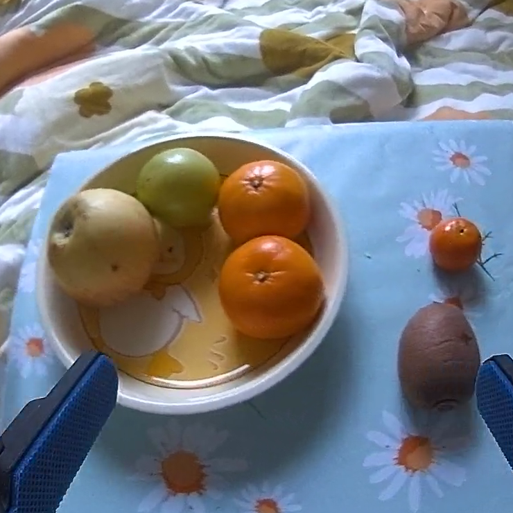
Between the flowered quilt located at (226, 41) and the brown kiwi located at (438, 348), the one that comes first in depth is the brown kiwi.
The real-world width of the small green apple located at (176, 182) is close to 53 mm.
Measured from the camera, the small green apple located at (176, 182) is 260 mm away.
